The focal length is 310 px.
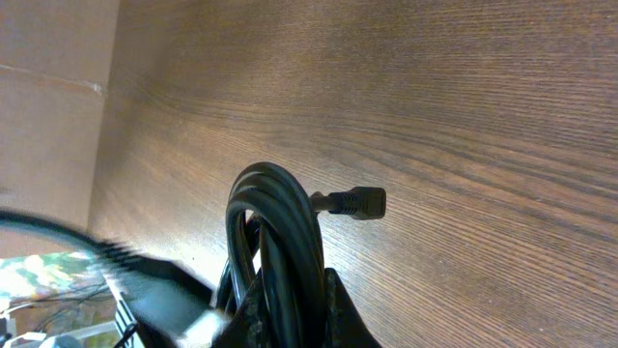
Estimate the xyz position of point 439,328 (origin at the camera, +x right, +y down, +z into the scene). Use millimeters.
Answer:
(83, 96, 193)

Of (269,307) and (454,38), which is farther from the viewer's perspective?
(454,38)

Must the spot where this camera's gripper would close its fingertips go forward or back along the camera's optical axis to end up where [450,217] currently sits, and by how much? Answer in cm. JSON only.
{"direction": "forward", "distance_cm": 9.8}

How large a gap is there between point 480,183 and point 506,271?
5.0 centimetres

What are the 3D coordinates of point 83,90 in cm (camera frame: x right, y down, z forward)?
(-51.5, -19.0, 71.8)

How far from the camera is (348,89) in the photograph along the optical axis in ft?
0.831

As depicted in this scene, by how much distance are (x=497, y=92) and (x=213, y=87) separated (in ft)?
1.067

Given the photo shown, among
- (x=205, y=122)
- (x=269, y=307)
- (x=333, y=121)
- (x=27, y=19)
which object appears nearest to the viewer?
(x=269, y=307)

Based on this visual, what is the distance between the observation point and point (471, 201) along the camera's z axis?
18.5 cm

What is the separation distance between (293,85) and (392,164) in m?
0.131

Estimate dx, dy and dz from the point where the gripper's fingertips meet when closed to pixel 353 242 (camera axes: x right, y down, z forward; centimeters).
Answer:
(3.7, 1.8, 14.6)

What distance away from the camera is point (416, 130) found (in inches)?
8.32

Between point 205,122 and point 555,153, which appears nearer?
point 555,153

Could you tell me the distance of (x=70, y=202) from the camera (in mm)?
762

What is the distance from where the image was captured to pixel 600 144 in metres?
0.148

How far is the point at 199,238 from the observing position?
403mm

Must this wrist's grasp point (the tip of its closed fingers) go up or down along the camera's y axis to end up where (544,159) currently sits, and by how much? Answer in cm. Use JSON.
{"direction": "up", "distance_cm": 4.2}

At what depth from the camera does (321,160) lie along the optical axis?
268mm

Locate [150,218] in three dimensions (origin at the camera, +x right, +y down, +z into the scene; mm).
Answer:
(-259, 77, 517)

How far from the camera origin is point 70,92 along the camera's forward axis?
0.702 m

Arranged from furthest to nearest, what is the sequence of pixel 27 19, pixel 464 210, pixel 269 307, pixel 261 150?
pixel 27 19
pixel 261 150
pixel 464 210
pixel 269 307

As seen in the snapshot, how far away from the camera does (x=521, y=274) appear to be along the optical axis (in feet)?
0.544

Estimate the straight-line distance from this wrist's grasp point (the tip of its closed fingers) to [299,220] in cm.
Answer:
2.5

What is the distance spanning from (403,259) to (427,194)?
47 mm

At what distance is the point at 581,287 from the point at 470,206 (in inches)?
2.41

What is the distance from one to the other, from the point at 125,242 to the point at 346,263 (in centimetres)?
52.0

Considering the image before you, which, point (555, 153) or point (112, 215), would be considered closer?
point (555, 153)
